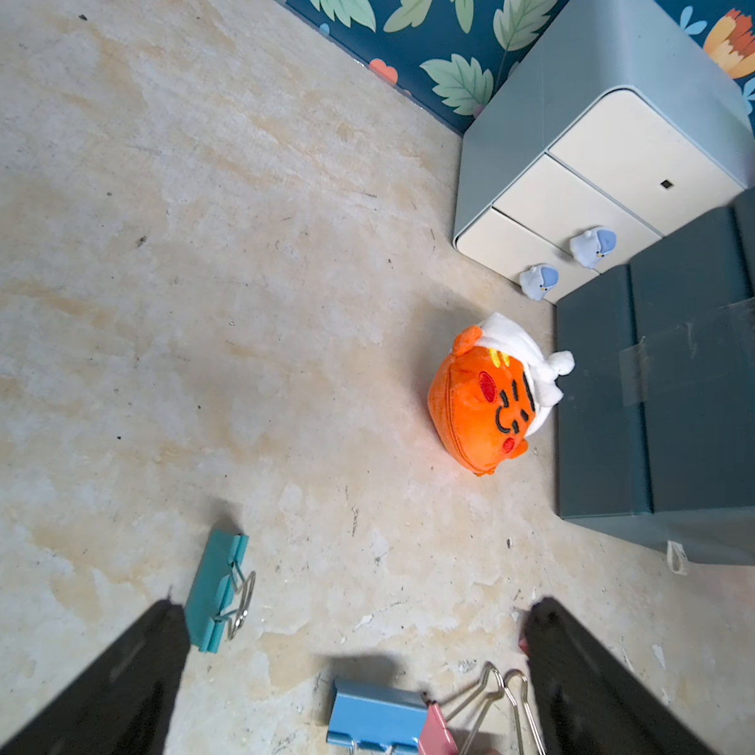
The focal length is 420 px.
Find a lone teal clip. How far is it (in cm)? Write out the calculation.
Position in the image: (216, 591)
Edges: (193, 583), (249, 602)
Span in pixels = sqrt((249 - 193)^2 + (602 - 583)^2) = 59 px
Physical span: about 3.2 cm
Depth = focal length * physical span / span in pixels = 420 * 3.2 / 59 = 22.8 cm
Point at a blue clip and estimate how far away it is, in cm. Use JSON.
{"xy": [377, 716], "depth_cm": 22.4}
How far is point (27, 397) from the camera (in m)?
0.218
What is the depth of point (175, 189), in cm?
28.9
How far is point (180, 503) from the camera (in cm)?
23.3
